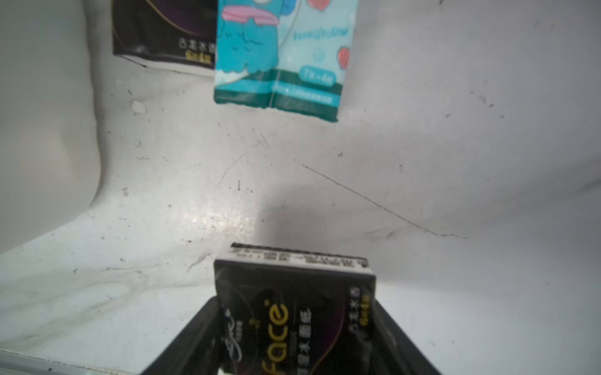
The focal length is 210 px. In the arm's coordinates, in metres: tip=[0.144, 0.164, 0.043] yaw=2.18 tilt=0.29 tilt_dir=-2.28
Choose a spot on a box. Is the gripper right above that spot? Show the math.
Box: at (297, 300)
Going straight down, the gripper lands at: (294, 307)
Gap right in the image ≈ 0.001 m
Gap up in the image ≈ 0.016 m
Image right, in the arm's axes = (cos(yaw), sin(yaw)) = (cos(2.18), sin(2.18)) = (-0.572, 0.820)
Image up, in the arm's axes = (-sin(yaw), cos(yaw)) = (-0.820, -0.572)
Move = gap right · image right + gap up · image up = 0.001 · (-0.572, 0.820) + 0.016 · (-0.820, -0.572) = (-0.014, -0.008) m
New position = tip + move = (0.144, 0.164) + (-0.014, -0.008) = (0.130, 0.156) m
Length of the move = √((-0.014)² + (-0.008)²) = 0.016 m
Lined up (within 0.02 m)? 0.016 < 0.02, so yes
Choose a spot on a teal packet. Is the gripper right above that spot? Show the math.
Teal packet: at (282, 41)
Going straight down, the gripper lands at: (294, 307)
Gap right in the image ≈ -0.006 m
Gap up in the image ≈ 0.103 m
Image right, in the arm's axes = (cos(yaw), sin(yaw)) = (cos(2.18), sin(2.18)) = (-0.572, 0.820)
Image up, in the arm's axes = (-sin(yaw), cos(yaw)) = (-0.820, -0.572)
Move = gap right · image right + gap up · image up = -0.006 · (-0.572, 0.820) + 0.103 · (-0.820, -0.572) = (-0.081, -0.064) m
New position = tip + move = (0.144, 0.164) + (-0.081, -0.064) = (0.063, 0.100) m
Length of the move = √((-0.081)² + (-0.064)²) = 0.103 m
Lined up (within 0.02 m)? 0.103 ≥ 0.02, so no
